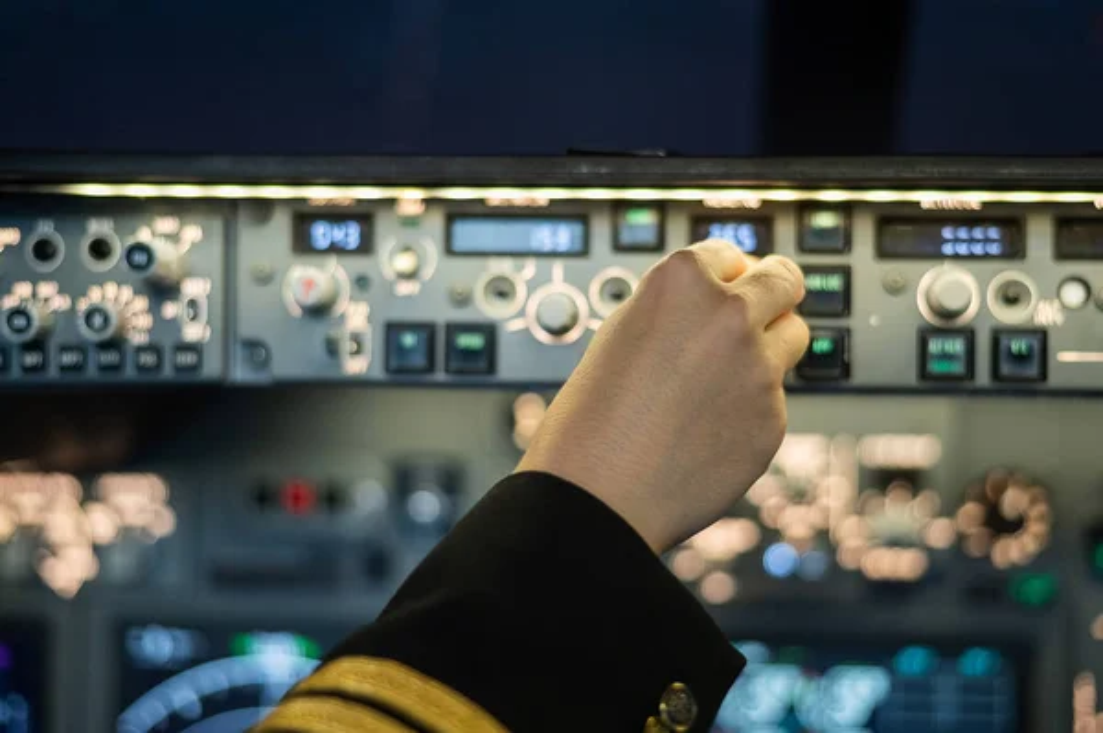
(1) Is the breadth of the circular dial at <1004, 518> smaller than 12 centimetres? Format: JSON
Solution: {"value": true}
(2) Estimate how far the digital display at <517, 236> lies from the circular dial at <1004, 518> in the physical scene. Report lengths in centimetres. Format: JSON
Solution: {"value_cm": 33.1}
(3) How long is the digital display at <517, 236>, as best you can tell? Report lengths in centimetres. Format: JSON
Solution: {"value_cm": 6.1}
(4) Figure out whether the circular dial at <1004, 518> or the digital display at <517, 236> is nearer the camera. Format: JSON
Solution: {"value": "digital display"}
